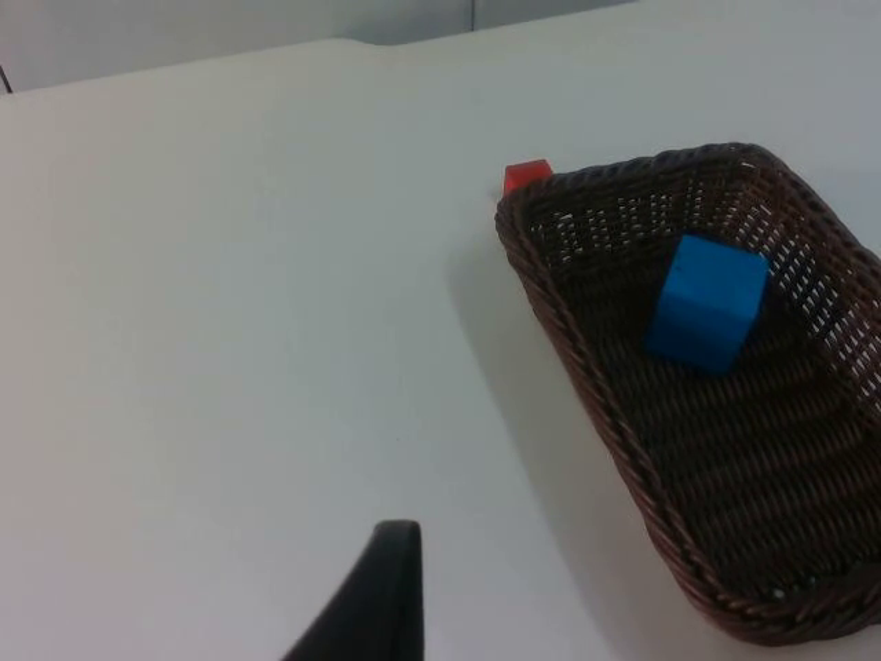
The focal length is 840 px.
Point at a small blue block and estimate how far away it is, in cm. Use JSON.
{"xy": [713, 288], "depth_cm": 45.9}
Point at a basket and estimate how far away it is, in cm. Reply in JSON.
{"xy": [750, 467], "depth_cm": 45.2}
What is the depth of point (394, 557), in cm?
13.1
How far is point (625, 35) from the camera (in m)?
0.76
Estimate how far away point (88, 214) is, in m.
0.59
